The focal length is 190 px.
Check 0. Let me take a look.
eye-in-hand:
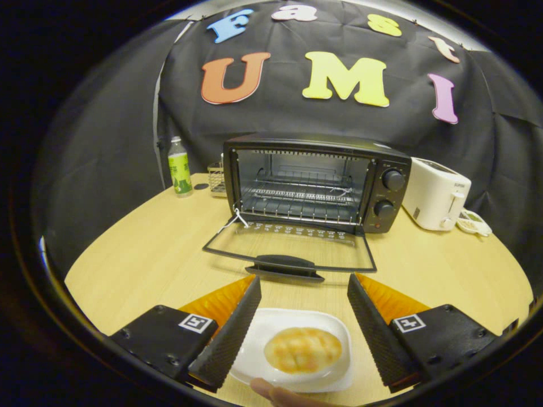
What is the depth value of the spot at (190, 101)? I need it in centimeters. approx. 65 centimeters
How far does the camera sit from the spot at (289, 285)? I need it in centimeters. approx. 24 centimeters
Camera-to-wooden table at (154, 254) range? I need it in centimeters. approx. 30 centimeters
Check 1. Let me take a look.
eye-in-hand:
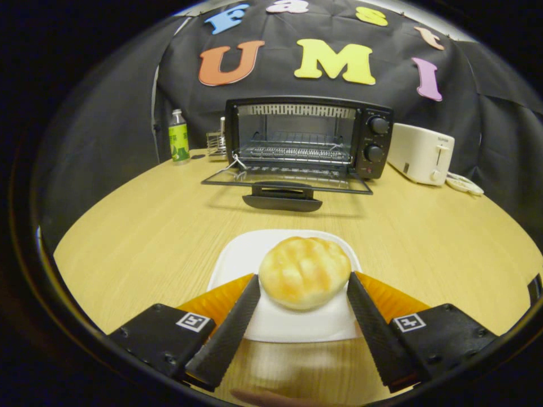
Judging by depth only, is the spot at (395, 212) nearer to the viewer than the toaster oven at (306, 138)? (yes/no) yes
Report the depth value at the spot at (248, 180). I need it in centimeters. approx. 39 centimeters
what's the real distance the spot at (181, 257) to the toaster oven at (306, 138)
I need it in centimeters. approx. 50 centimeters
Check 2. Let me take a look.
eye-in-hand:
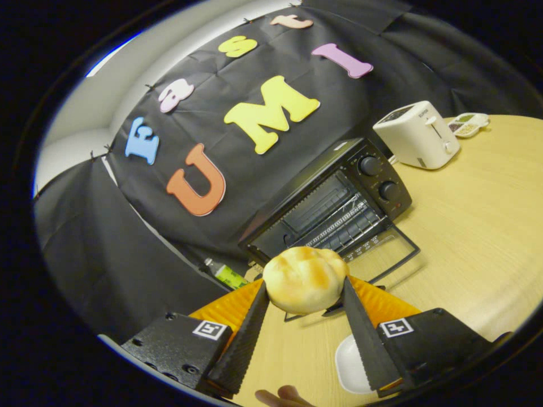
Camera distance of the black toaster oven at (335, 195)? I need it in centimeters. approx. 53 centimeters
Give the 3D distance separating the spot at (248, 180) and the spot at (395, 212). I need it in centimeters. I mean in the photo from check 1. approx. 29 centimeters
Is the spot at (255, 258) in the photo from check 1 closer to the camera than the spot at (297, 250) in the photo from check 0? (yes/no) yes
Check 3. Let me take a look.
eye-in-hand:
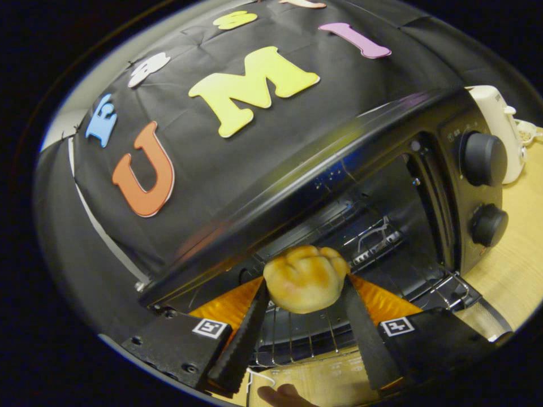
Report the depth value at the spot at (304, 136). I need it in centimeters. approx. 44 centimeters
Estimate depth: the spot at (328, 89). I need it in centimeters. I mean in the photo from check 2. approx. 61 centimeters
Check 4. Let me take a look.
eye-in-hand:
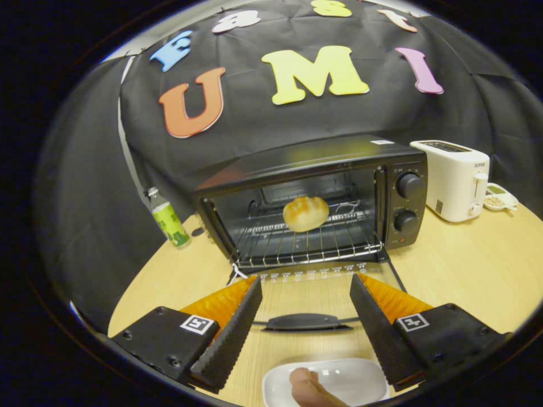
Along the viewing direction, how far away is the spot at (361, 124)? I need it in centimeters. approx. 51 centimeters
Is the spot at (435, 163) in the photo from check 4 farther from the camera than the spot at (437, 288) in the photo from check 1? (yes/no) yes
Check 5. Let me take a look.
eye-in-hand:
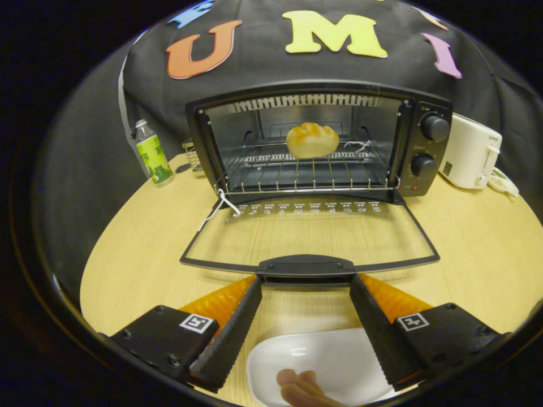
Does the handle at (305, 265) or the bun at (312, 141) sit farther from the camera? the bun
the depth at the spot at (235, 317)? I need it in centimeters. approx. 9 centimeters
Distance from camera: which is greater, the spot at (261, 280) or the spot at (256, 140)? the spot at (256, 140)
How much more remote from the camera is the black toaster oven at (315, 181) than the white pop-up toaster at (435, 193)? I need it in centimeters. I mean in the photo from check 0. approx. 22 centimeters
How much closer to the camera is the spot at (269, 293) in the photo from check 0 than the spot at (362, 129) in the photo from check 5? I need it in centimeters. 8 centimeters
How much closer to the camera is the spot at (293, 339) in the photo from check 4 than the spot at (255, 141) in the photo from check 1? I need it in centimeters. 31 centimeters
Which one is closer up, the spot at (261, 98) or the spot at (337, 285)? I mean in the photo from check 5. the spot at (337, 285)
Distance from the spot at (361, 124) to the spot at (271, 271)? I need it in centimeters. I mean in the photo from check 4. approx. 56 centimeters
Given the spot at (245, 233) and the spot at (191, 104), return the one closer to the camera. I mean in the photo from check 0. the spot at (245, 233)
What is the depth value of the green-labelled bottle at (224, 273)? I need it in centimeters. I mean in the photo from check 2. approx. 55 centimeters
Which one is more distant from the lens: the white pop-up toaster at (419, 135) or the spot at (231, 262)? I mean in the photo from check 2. the spot at (231, 262)
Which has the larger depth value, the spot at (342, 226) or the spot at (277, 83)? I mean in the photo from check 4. the spot at (277, 83)
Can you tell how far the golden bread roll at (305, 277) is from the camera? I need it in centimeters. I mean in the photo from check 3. approx. 12 centimeters
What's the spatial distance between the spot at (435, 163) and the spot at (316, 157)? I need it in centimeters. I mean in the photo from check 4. approx. 26 centimeters
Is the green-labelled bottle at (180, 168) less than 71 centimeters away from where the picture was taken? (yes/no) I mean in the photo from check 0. yes
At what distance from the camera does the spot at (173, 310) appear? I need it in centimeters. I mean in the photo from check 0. approx. 7 centimeters
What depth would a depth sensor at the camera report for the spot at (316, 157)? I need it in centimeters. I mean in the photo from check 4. approx. 23 centimeters
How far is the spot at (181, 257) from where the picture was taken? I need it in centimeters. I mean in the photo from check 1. approx. 19 centimeters
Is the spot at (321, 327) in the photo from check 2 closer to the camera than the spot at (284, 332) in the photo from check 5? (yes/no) no
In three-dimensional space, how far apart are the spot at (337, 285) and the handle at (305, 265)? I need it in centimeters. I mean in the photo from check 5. approx. 4 centimeters
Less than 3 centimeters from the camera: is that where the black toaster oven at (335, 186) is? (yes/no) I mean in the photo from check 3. no
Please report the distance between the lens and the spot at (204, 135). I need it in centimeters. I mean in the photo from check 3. approx. 49 centimeters
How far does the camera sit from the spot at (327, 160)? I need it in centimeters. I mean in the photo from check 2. approx. 31 centimeters
